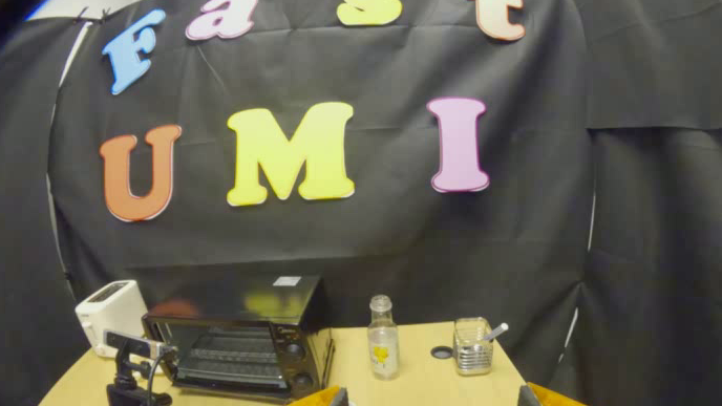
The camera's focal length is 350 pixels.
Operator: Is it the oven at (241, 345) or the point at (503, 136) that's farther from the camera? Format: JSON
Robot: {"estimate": "point at (503, 136)"}
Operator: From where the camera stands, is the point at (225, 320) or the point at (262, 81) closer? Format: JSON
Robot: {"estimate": "point at (225, 320)"}
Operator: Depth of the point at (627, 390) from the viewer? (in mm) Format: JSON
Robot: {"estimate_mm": 530}
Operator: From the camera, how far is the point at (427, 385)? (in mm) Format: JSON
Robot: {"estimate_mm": 536}
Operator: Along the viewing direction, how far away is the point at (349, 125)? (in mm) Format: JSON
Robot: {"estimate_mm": 920}
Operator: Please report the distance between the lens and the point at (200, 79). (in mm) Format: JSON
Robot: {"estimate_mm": 895}
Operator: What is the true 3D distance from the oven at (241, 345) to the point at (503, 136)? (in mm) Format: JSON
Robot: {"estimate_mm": 901}
